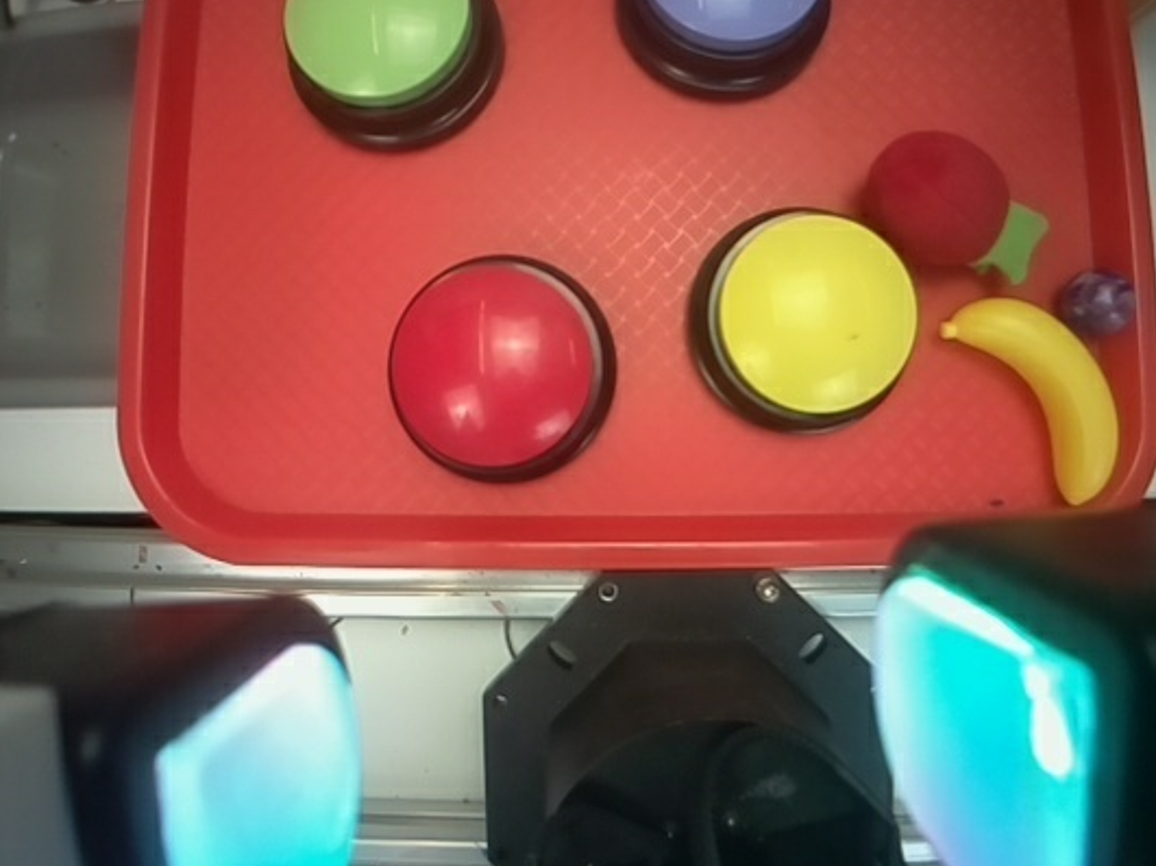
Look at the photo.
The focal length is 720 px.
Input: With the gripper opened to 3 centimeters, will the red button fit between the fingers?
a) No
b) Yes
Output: a) No
